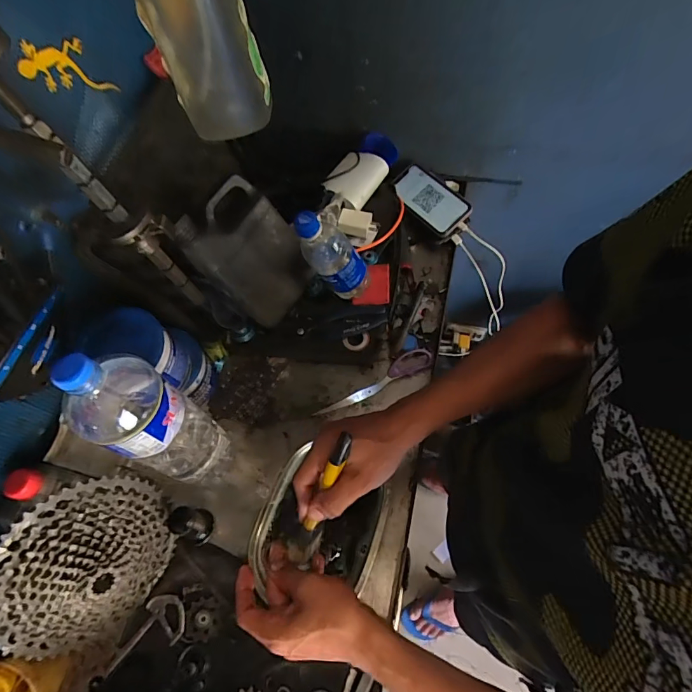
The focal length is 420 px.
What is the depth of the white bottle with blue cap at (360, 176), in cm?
73.6
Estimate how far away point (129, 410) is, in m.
0.439
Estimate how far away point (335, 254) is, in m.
0.553
